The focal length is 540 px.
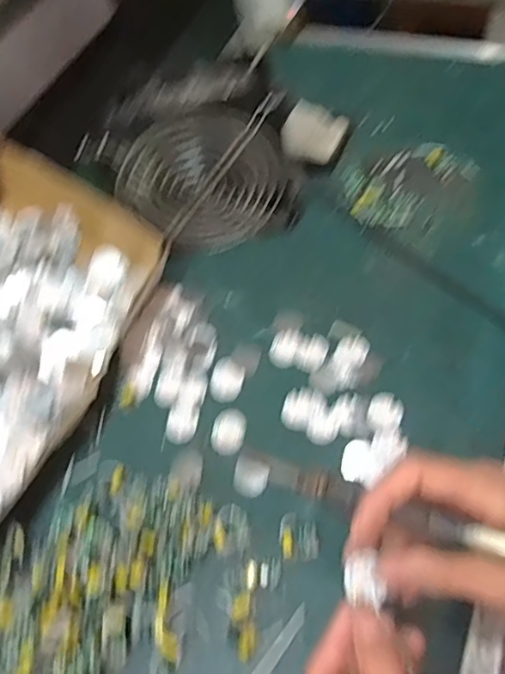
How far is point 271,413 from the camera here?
1.367 feet

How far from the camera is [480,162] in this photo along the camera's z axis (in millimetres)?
522

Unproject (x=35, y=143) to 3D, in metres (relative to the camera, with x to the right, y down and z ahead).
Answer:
(-0.353, -0.314, 0.875)

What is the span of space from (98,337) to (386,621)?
0.306 m

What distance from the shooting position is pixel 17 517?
374 mm

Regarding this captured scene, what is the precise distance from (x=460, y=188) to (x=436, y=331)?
0.157 meters

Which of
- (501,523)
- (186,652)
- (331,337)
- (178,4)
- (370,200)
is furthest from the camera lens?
(178,4)

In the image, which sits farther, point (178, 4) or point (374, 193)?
point (178, 4)

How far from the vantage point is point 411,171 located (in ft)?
1.692

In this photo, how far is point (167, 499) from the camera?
1.247 ft

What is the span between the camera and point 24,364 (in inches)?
17.05

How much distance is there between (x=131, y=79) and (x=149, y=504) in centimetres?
80.6

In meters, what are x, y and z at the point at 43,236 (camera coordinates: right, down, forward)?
(-0.188, -0.090, 0.483)

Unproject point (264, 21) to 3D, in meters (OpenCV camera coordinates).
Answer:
(0.014, -0.360, 0.615)

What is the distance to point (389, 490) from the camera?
266 mm

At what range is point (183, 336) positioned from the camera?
459 mm

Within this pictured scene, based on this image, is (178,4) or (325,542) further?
(178,4)

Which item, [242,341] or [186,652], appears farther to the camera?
[242,341]

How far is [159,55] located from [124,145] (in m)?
0.616

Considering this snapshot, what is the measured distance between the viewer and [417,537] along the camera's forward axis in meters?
0.278

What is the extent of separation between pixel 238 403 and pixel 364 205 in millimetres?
223

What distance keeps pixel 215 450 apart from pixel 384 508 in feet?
0.552

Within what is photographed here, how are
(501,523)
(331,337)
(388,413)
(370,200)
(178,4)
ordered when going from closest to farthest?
(501,523) → (388,413) → (331,337) → (370,200) → (178,4)
